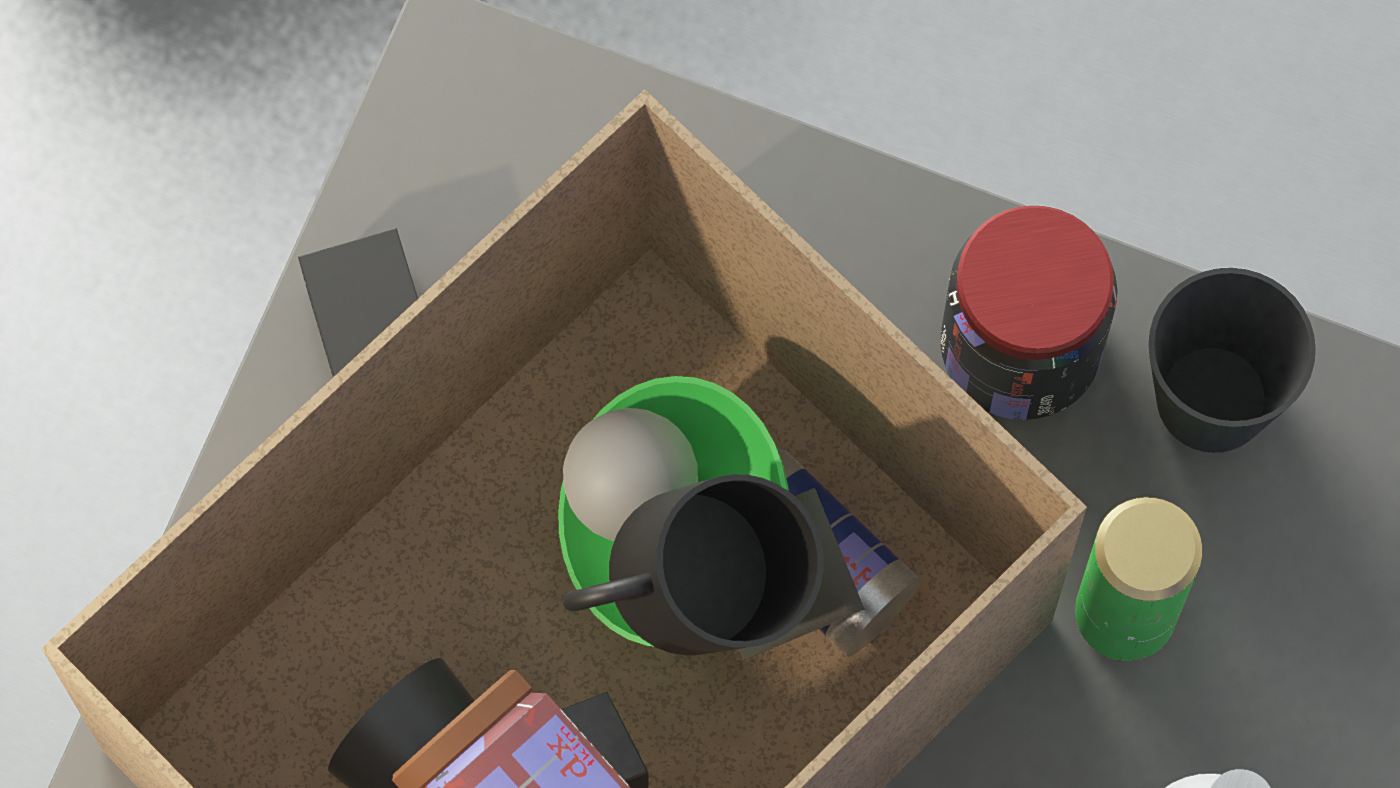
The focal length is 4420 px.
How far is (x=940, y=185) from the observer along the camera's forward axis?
2385 millimetres

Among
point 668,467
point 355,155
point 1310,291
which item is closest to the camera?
point 668,467

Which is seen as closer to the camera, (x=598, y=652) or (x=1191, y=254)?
(x=598, y=652)

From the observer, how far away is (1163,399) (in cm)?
228.0

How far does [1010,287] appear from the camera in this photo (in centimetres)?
224.8

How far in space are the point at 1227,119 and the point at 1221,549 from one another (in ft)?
3.614

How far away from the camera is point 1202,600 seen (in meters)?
2.316

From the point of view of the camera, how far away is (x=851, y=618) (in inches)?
88.95

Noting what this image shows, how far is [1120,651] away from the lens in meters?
2.284

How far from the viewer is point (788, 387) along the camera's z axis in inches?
92.44

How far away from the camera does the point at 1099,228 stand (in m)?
3.353

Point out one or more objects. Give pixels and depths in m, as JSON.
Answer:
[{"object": "can", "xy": [1137, 578], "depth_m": 2.181}, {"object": "mug", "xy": [712, 567], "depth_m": 2.194}]

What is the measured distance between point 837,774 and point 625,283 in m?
0.359

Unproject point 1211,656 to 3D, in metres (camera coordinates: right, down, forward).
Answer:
(0.267, 0.137, 2.307)

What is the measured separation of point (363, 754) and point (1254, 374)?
519mm

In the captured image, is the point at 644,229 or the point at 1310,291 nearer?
the point at 644,229

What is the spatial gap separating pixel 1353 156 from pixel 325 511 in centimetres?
132.6

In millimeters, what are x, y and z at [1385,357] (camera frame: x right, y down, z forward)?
(366, -19, 2355)
